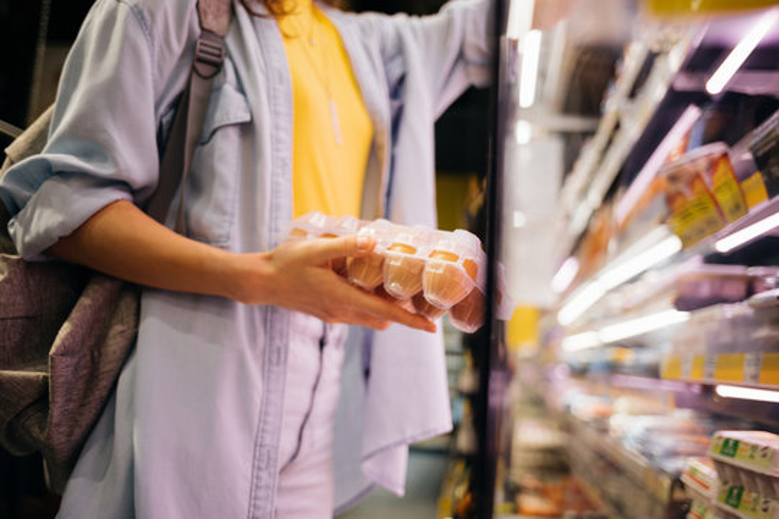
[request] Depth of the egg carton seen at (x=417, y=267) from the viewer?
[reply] 60.2 centimeters
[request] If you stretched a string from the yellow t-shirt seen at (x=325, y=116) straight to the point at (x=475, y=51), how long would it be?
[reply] 21.5 centimeters
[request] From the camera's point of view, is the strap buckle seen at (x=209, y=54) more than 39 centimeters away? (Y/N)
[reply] Y
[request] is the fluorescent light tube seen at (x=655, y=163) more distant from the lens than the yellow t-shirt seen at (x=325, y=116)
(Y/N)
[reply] Y
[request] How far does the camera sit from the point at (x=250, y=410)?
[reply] 67.6 centimeters
